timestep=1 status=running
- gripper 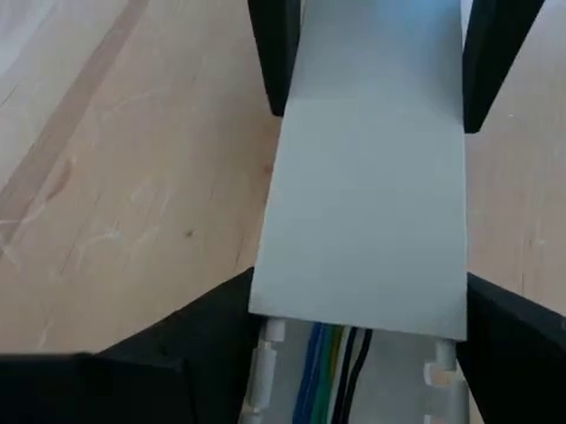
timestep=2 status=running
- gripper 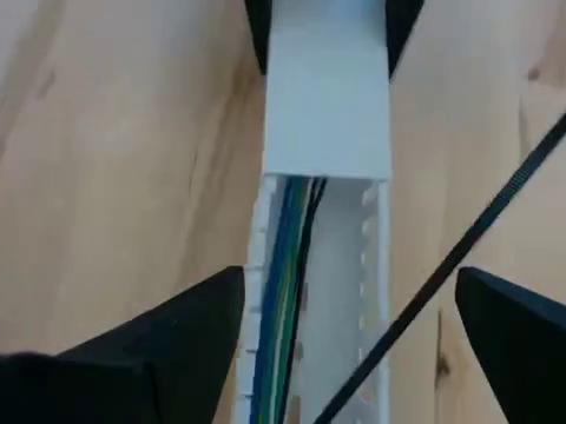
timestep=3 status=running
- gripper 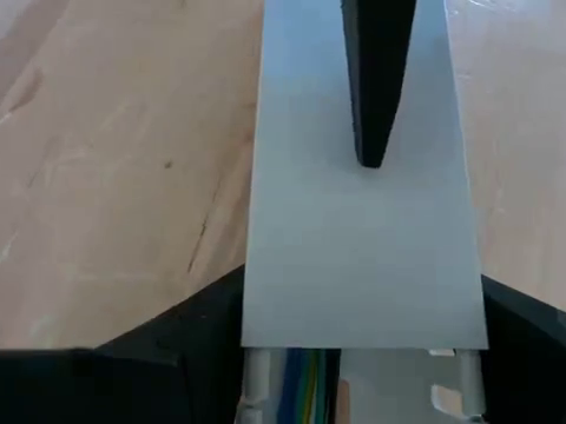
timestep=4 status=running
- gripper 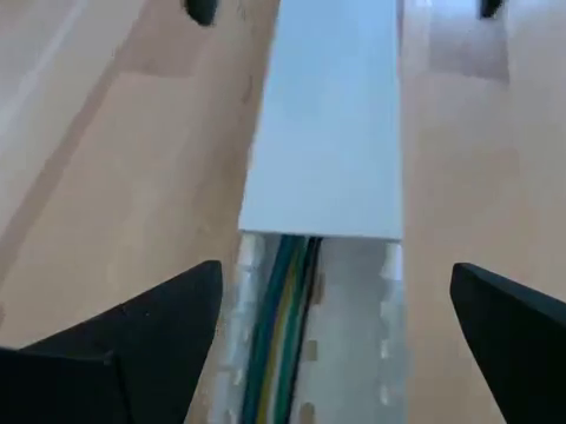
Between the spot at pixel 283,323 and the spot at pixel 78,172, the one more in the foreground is the spot at pixel 283,323.
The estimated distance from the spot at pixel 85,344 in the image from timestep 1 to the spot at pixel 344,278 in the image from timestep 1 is 10 cm.
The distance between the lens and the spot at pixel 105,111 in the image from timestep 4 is 21 cm.
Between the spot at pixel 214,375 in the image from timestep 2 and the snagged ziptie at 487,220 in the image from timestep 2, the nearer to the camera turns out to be the spot at pixel 214,375 in the image from timestep 2.
